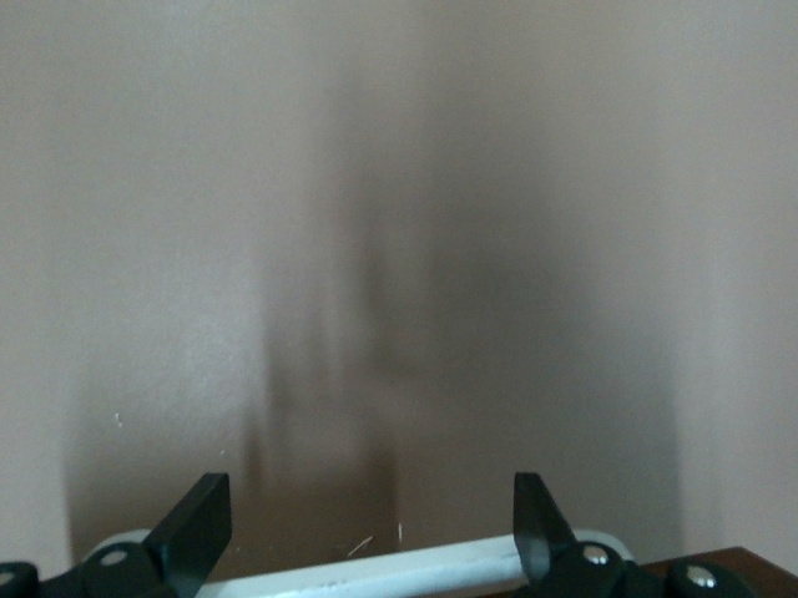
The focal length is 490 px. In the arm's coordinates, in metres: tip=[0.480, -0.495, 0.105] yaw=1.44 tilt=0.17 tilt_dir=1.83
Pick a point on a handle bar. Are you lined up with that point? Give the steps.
Handle bar: pixel (373, 573)
Spot straight below the gripper: (353, 409)
Offset right in the image ~ -0.003 m
Offset up in the image ~ -0.016 m
Image right, in the arm's axes = (cos(yaw), sin(yaw)) = (cos(1.44), sin(1.44)) = (0.130, 0.991)
Image up, in the arm's axes = (-sin(yaw), cos(yaw)) = (-0.991, 0.130)
Move = offset right * image right + offset up * image up = -0.003 * (0.130, 0.991) + (-0.016) * (-0.991, 0.130) = (0.015, -0.005) m
Goal = tip + move = (0.480, -0.495) + (0.015, -0.005) = (0.495, -0.500) m
Distance to move = sqrt(0.015**2 + (-0.005)**2) = 0.016 m
Lined up (within 0.02 m)? 0.016 < 0.02, so yes
